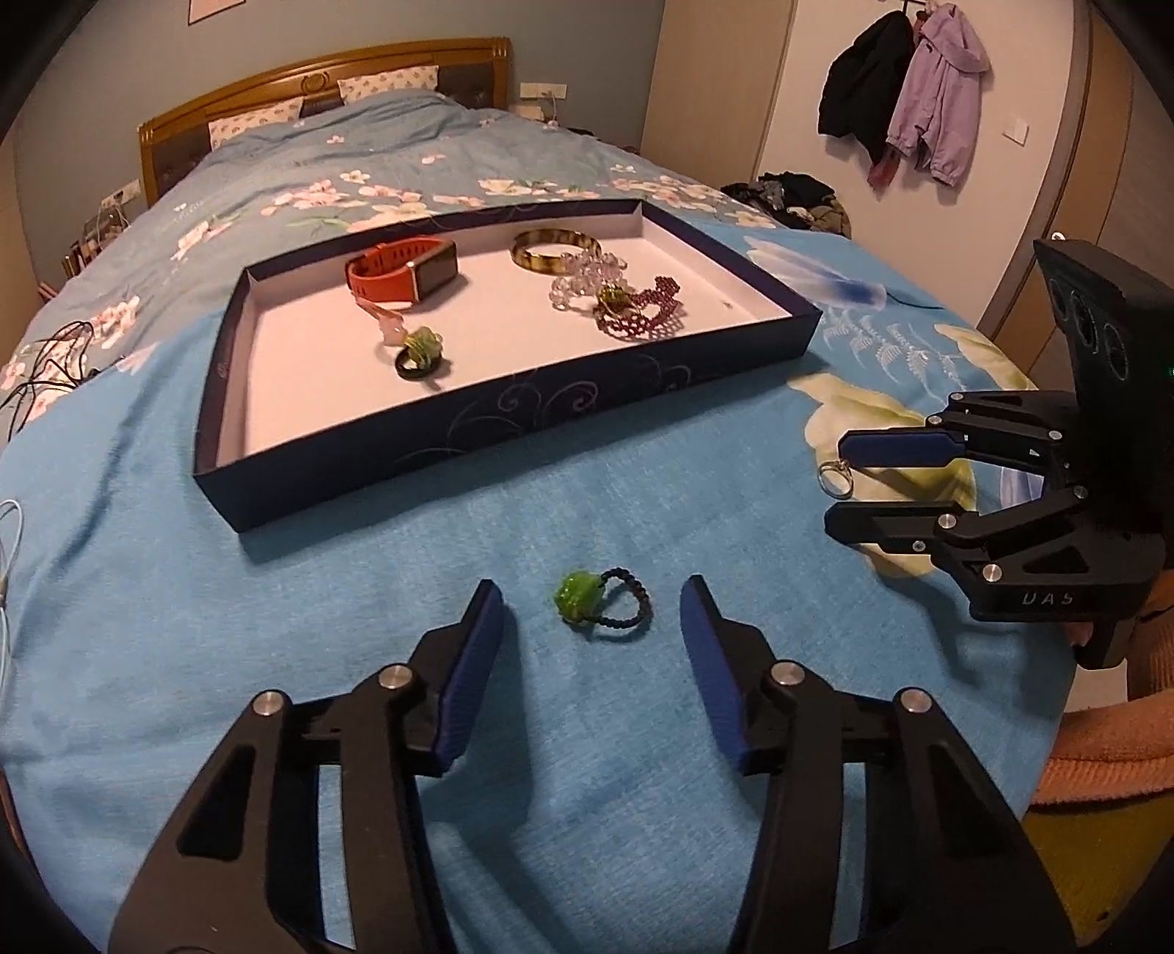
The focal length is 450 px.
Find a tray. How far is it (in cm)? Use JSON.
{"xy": [307, 412], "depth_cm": 16.7}
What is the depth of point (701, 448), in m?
0.180
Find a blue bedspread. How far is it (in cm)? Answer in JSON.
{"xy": [593, 823], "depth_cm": 9.0}
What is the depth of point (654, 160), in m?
2.126
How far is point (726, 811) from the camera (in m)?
0.093
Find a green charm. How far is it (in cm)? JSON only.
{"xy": [577, 597], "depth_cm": 12.2}
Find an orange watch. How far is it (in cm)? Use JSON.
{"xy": [405, 269], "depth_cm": 20.6}
